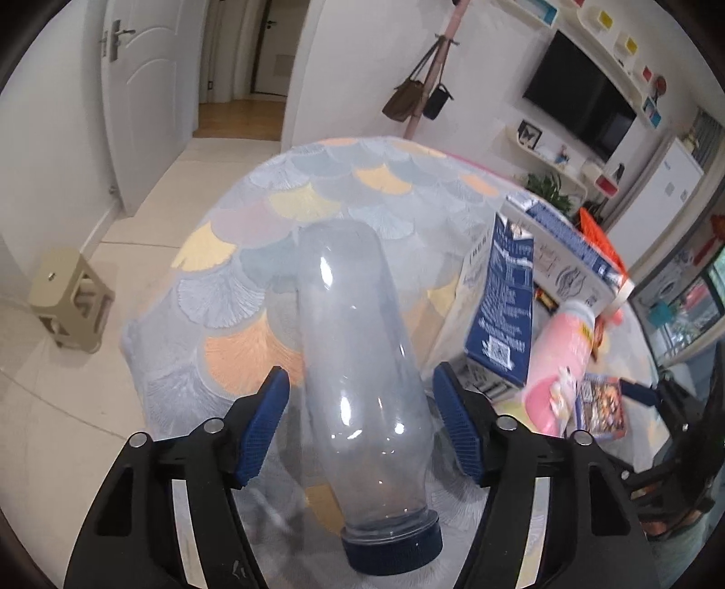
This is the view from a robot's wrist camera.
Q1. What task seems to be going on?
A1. Picking up a clear bottle

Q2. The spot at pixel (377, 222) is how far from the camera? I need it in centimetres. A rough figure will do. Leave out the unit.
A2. 21

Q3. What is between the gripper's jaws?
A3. A clear bottle with a dark cap

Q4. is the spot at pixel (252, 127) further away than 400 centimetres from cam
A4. no

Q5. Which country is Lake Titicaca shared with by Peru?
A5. Bolivia

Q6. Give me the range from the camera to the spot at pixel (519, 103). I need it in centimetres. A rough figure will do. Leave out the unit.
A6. 122

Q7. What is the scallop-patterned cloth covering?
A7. The table

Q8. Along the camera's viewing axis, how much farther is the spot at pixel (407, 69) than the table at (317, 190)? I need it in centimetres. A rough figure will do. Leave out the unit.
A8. 90

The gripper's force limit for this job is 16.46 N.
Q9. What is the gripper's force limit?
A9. 16.46 N

